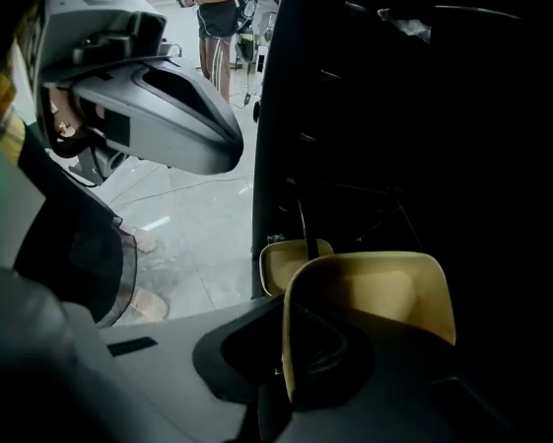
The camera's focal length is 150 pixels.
Could you estimate how much farther the surface at (265, 151) is from the camera than the yellow container @ (373, 298)?
(1) 7 centimeters
(2) 1 centimeter
(3) 2 centimeters
(4) 3 centimeters
Answer: (1)
Need depth of the surface at (192, 211) from the camera.
(1) 38 centimeters
(2) 124 centimeters
(3) 21 centimeters
(4) 69 centimeters
Answer: (4)
In this photo, does the surface at (261, 109) lie less than 20 centimeters from the point the shot was taken from?
(1) No
(2) Yes
Answer: (2)
is the camera less than 100 centimeters away from the surface at (216, 223)
(1) No
(2) Yes
Answer: (2)
How far does the surface at (227, 248) lie from the point of view of this shot?
(1) 63 centimeters
(2) 38 centimeters
(3) 106 centimeters
Answer: (1)
From the surface at (424, 265), how far is the yellow container @ (373, 298)?
(1) 3 centimeters
(2) 4 centimeters
(3) 6 centimeters
(4) 2 centimeters
Answer: (3)
